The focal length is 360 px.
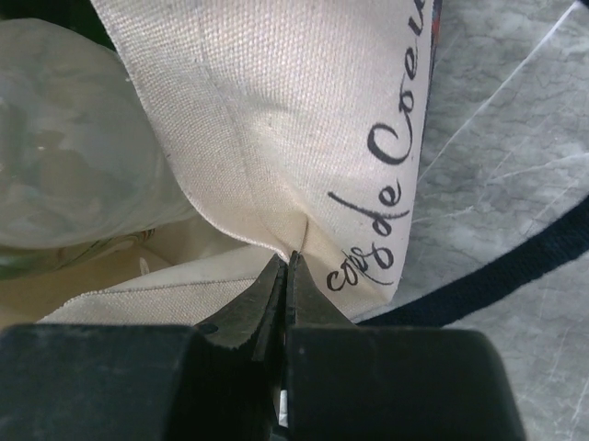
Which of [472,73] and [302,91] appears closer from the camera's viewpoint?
[302,91]

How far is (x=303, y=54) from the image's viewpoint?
11.2 centimetres

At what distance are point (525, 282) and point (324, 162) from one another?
18.5 cm

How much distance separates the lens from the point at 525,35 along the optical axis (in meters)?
0.223

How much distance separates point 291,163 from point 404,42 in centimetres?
5.9

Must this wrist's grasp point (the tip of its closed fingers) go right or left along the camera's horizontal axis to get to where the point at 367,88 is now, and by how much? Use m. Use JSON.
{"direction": "right", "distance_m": 0.028}

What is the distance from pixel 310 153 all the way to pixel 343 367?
0.350 feet

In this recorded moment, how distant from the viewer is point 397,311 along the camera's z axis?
25.0 cm

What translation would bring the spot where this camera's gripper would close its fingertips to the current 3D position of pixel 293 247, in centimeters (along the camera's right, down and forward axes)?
(0.2, -0.6, 0.7)

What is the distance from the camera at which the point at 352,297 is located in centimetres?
17.1

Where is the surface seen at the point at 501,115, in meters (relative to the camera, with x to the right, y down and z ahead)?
(0.127, -0.066, 0.230)

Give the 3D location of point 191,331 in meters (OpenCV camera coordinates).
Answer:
(-0.011, 0.011, 0.035)

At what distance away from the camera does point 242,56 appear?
0.109 meters

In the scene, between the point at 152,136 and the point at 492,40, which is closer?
the point at 152,136

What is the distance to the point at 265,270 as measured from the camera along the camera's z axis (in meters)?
0.121

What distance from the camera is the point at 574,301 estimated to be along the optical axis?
0.236 metres

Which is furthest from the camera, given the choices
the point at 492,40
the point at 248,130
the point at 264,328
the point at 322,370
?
the point at 492,40

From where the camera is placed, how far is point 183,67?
0.365ft

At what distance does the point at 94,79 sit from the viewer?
4.12 inches

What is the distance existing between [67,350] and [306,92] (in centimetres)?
10.2

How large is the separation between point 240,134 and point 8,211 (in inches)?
2.82

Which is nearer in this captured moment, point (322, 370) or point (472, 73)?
point (322, 370)

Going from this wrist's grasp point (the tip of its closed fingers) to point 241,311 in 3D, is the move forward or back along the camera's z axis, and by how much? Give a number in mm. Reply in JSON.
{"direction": "back", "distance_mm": 63}

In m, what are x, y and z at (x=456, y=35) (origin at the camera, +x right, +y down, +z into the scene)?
(0.098, -0.116, 0.228)

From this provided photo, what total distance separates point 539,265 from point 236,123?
22.0 centimetres

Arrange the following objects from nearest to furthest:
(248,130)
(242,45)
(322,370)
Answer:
(322,370), (242,45), (248,130)

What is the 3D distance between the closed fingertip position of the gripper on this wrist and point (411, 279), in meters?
0.129
